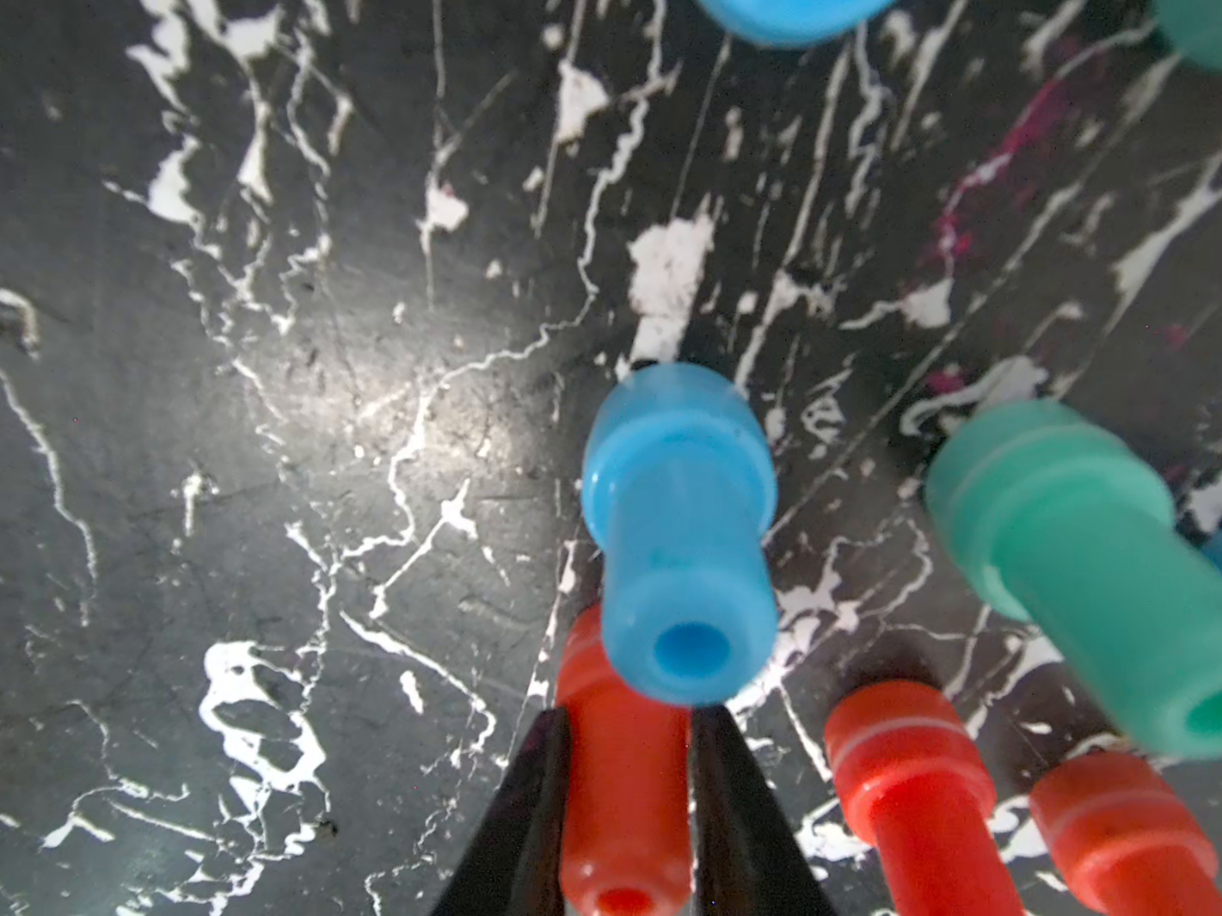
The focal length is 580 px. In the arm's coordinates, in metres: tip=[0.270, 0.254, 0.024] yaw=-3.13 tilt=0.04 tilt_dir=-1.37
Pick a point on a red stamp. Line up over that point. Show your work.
Red stamp: at (620, 805)
Where the gripper would land: (640, 736)
Error right in the image ≈ -0.003 m
Error up in the image ≈ 0.009 m (measured parallel to the ground, though from here the point appears below the landing spot)
Image right, in the arm's axes = (cos(yaw), sin(yaw)) = (cos(-3.13), sin(-3.13)) = (-1.000, -0.012)
Image up, in the arm's axes = (-sin(yaw), cos(yaw)) = (0.012, -1.000)
Move = error right × image right + error up × image up = -0.003 × (-1.000, -0.012) + 0.009 × (0.012, -1.000) = (0.003, -0.009) m
New position = tip + move = (0.270, 0.254) + (0.003, -0.009) = (0.273, 0.245) m
Distance to move = √(0.003² + (-0.009)²) = 0.009 m
Lined up before moving (within 0.02 m)? 0.009 < 0.02, so yes
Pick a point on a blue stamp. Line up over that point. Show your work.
Blue stamp: at (680, 526)
Where the gripper would land: (640, 736)
Error right in the image ≈ 0.004 m
Error up in the image ≈ 0.051 m
Image right, in the arm's axes = (cos(yaw), sin(yaw)) = (cos(-3.13), sin(-3.13)) = (-1.000, -0.012)
Image up, in the arm's axes = (-sin(yaw), cos(yaw)) = (0.012, -1.000)
Move = error right × image right + error up × image up = 0.004 × (-1.000, -0.012) + 0.051 × (0.012, -1.000) = (-0.003, -0.051) m
New position = tip + move = (0.270, 0.254) + (-0.003, -0.051) = (0.267, 0.203) m
Distance to move = √((-0.003)² + (-0.051)²) = 0.051 m
Lined up before moving (within 0.02 m)? 0.051 ≥ 0.02, so no
